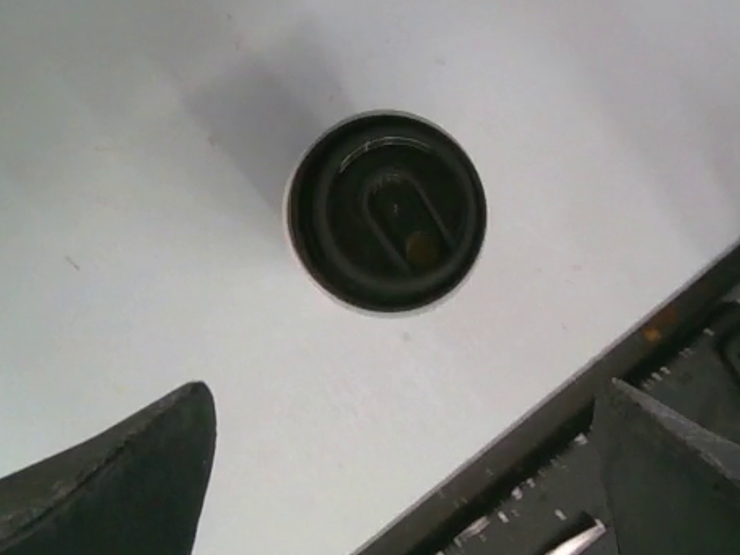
[request] Tell me the width of the black lid at column 384, row 197 in the real world.
[reply] It measures about 8.5 cm.
[request] Say the depth of the black lid at column 384, row 197.
[reply] It's about 29.7 cm away.
